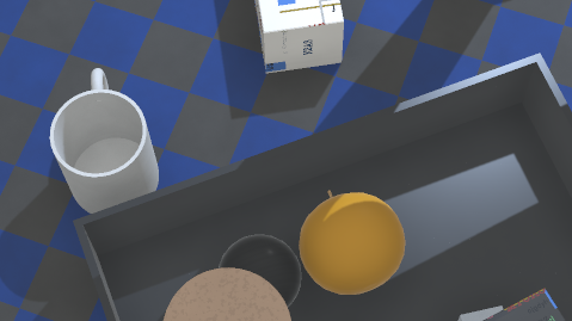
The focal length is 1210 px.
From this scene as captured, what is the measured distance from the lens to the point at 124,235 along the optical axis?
985mm

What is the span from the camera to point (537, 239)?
100.2 centimetres

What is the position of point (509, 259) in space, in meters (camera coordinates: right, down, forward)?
(0.183, 0.082, 0.995)

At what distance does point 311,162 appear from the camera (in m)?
0.998

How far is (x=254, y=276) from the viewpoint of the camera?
92.0 centimetres

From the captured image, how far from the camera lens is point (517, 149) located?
1.036 metres

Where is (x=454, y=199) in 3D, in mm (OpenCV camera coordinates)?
(141, 33, 1018)

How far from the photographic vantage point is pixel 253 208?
1.017 m

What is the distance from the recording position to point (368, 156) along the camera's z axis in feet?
3.389

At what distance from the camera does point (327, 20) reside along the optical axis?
3.320 ft

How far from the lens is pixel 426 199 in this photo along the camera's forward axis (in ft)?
3.341
